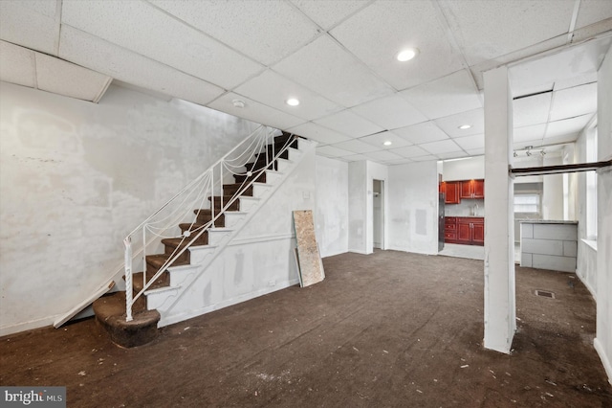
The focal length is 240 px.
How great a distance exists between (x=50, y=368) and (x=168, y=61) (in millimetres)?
2963

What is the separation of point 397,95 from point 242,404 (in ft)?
11.0

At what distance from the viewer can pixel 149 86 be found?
2707 mm

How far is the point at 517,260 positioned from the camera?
6156 mm

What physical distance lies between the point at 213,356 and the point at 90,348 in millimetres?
1321

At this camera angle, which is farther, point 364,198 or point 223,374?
point 364,198

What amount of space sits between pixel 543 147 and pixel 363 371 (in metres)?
6.70

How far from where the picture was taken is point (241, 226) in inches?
145

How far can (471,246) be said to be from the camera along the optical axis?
27.9ft

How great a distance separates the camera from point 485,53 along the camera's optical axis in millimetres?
2113

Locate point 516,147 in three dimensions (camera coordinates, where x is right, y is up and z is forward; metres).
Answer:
(4.85, 1.29, 5.60)

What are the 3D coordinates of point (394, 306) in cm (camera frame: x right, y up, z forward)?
(127, -148, 350)

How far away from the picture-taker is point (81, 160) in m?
3.17

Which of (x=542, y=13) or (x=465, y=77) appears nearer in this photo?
(x=542, y=13)

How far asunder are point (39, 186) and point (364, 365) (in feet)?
13.6

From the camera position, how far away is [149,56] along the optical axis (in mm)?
2162

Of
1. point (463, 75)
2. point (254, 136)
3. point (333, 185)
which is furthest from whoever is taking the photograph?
point (333, 185)

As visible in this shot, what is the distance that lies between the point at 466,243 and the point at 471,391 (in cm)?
821

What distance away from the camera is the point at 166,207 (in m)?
3.89

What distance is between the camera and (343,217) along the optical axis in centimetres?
739

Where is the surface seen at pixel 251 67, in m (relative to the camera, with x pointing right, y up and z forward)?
(-0.52, 1.31, 2.34)

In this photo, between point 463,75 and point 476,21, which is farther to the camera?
point 463,75

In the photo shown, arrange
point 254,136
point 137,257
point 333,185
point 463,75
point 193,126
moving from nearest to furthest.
point 463,75 → point 137,257 → point 193,126 → point 254,136 → point 333,185
